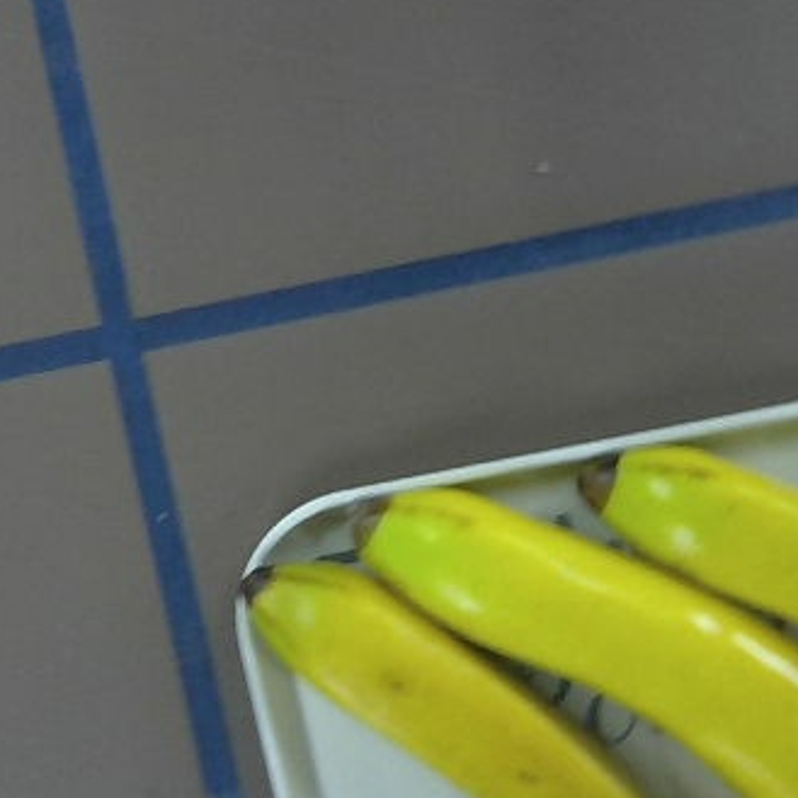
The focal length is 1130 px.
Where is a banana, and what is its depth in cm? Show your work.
Location: (338, 629)
Endpoints: (445, 775), (516, 685)
Size in pixels = √((516 − 445)² + (775 − 685)²) = 115 px
True size ≈ 2.7 cm
Distance from the camera = focal length × true size / size in pixels = 1130 × 2.7 / 115 = 26.5 cm
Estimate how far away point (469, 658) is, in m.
0.275
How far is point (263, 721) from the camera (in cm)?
30.5
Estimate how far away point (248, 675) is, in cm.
30.6
